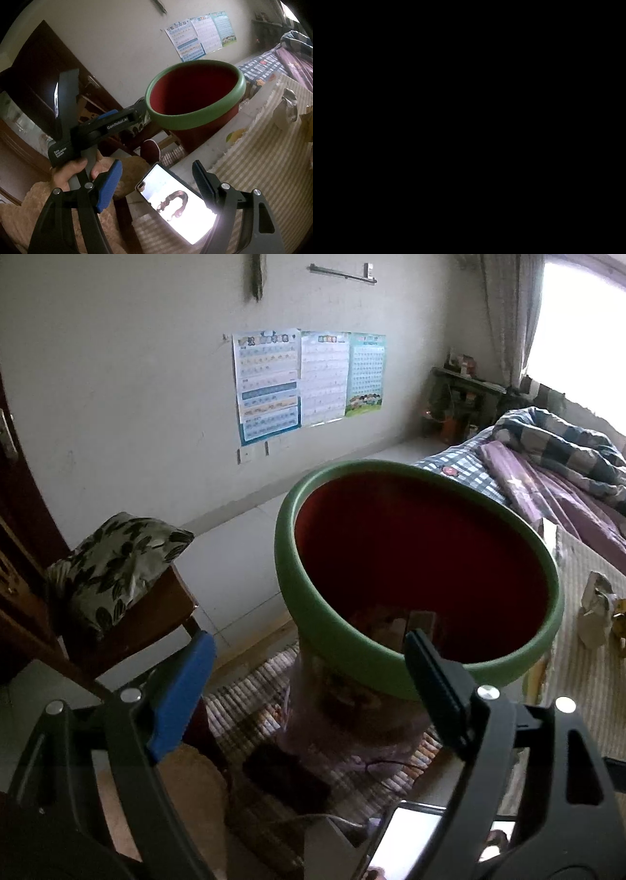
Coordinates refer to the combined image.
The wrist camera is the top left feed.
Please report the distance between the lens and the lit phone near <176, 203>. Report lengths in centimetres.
16.3 centimeters
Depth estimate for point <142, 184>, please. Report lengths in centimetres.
21.3 centimeters
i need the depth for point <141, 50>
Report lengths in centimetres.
113.1 centimeters
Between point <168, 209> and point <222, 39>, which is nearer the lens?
Point <168, 209>
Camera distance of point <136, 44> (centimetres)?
106.3 centimeters
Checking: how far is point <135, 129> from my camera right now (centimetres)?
92.5 centimeters
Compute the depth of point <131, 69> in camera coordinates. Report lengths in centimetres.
123.9 centimeters
